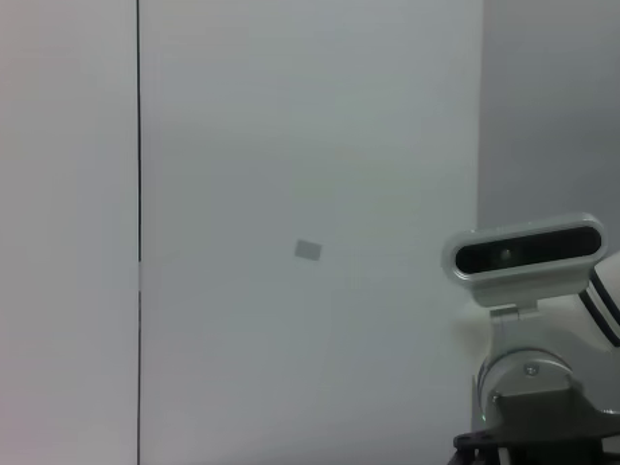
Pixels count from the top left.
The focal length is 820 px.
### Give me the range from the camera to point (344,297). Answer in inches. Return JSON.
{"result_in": 38.0}

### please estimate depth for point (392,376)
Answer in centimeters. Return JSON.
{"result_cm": 97.8}

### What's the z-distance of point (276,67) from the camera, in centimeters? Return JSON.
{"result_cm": 93.5}

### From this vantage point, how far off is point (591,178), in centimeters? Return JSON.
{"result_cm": 120.9}

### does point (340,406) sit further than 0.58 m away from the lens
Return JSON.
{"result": true}

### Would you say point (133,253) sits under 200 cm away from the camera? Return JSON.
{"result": true}

